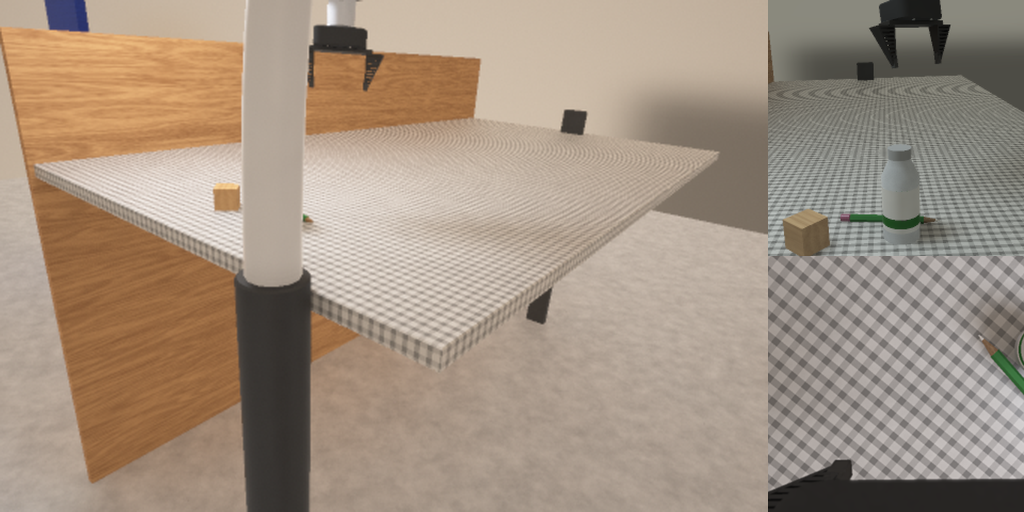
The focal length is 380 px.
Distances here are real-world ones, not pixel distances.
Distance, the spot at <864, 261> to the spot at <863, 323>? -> They're about 0.057 metres apart.
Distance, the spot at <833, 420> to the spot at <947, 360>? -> They're about 0.125 metres apart.
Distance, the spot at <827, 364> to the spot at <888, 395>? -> They're about 0.066 metres apart.
